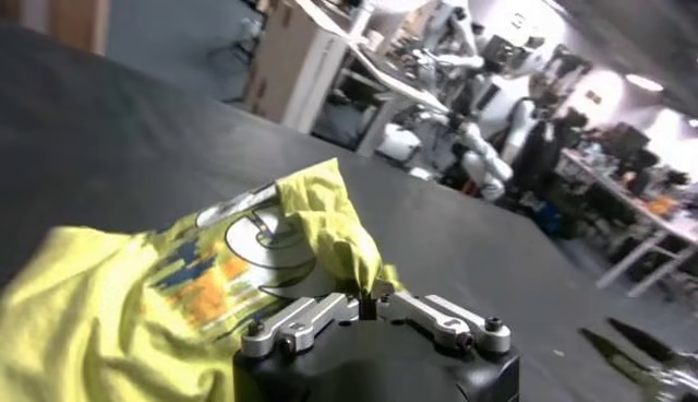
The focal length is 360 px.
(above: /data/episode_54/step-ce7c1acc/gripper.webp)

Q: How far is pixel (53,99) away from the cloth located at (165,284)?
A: 28 cm
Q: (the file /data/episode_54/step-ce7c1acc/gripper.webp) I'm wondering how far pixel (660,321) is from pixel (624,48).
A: 446 cm
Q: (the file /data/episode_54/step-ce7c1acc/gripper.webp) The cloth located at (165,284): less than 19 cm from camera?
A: no
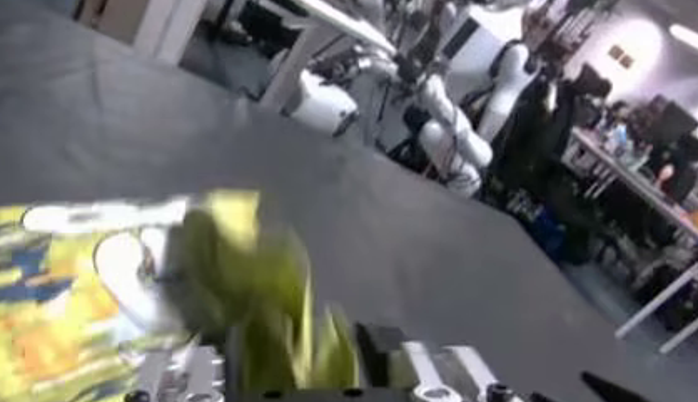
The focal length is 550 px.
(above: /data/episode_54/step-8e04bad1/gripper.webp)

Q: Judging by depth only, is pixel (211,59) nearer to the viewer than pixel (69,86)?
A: no
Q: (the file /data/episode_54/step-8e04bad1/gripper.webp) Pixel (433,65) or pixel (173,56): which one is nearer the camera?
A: pixel (173,56)
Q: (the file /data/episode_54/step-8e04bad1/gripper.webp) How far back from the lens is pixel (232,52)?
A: 339 cm
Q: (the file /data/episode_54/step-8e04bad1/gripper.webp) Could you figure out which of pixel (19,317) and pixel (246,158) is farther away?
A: pixel (246,158)
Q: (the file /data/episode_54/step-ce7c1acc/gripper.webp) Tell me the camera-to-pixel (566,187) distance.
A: 311 cm
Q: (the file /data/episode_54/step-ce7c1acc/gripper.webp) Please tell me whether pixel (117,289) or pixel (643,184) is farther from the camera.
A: pixel (643,184)
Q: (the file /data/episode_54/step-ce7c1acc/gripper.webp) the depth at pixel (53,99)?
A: 38 cm
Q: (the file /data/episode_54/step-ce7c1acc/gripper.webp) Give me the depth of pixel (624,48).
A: 551 cm
